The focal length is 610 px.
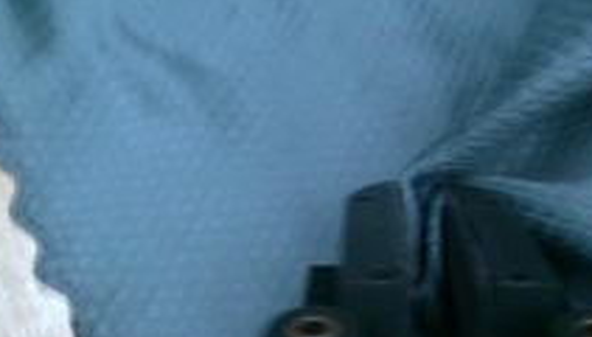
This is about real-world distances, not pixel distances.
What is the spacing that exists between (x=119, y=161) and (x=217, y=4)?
4.3 centimetres

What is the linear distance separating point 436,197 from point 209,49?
2.24 inches

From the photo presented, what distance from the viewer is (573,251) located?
93mm

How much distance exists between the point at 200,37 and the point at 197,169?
1.31 inches

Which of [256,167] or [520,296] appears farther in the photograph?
[256,167]

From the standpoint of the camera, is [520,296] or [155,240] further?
[155,240]

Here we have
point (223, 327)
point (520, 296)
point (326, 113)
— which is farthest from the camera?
point (326, 113)

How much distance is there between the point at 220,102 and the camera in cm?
12.1

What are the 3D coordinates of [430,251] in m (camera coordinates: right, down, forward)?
(0.022, 0.013, 0.096)

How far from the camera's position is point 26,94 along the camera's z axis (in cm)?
13.9

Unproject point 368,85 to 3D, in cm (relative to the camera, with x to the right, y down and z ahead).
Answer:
(1.5, -1.7, 12.5)

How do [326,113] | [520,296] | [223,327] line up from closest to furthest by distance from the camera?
1. [520,296]
2. [223,327]
3. [326,113]

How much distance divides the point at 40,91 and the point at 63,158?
1.7 cm

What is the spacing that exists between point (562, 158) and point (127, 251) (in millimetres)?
85

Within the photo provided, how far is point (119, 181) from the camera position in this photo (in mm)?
130

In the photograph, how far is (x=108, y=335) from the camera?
0.115 metres

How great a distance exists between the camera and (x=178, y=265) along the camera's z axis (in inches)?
4.05

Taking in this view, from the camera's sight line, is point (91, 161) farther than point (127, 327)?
Yes

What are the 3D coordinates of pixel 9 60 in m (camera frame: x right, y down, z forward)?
(-0.061, -0.023, 0.143)

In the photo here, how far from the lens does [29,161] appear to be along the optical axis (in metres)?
0.132

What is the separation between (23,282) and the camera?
0.122 m

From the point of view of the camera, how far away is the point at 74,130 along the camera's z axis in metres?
0.133

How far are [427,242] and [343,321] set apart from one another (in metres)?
0.030
